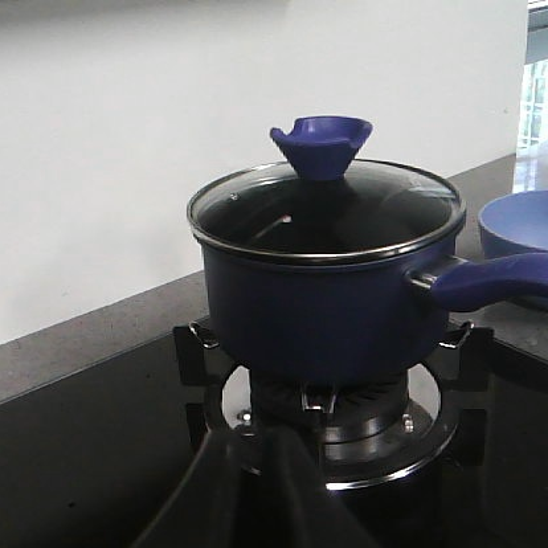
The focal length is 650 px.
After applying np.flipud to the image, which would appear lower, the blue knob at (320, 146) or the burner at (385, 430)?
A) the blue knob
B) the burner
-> A
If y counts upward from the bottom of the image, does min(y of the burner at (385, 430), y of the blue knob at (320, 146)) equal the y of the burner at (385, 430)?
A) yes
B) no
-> A
